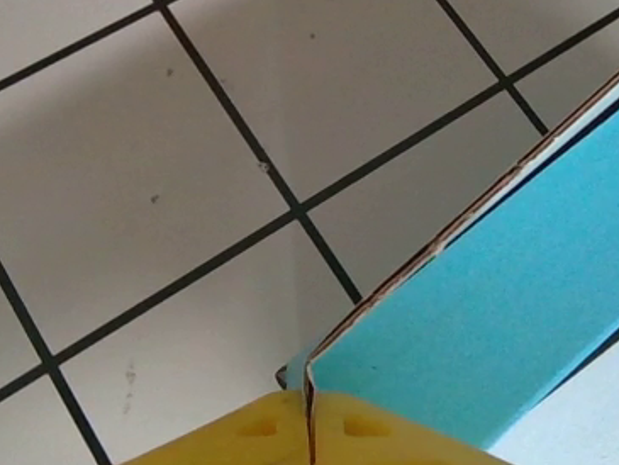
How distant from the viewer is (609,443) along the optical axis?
238 millimetres

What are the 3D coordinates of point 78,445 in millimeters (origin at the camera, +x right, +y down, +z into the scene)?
(-75, 69, 221)

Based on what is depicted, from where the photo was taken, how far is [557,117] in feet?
0.87

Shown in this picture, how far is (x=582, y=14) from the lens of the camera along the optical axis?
27.8 centimetres

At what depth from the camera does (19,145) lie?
0.24 m

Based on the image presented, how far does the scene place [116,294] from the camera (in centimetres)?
23.2

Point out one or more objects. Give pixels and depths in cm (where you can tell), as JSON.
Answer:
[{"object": "white tiled table", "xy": [97, 163], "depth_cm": 24.2}, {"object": "paper box", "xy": [604, 233]}]

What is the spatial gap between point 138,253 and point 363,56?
0.379 ft

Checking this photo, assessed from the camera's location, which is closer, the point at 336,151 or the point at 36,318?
the point at 36,318

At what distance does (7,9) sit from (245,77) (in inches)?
3.80

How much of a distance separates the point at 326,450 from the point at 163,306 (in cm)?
16.6

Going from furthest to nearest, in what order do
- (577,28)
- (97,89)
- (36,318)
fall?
1. (577,28)
2. (97,89)
3. (36,318)

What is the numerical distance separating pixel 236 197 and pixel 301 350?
0.193 ft

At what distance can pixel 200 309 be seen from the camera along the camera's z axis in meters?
0.23

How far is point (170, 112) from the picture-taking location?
0.25 m

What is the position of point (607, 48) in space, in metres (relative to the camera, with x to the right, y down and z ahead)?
(0.124, -0.076, 0.275)

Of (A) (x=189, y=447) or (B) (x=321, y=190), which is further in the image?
(B) (x=321, y=190)

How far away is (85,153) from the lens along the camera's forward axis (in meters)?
0.24
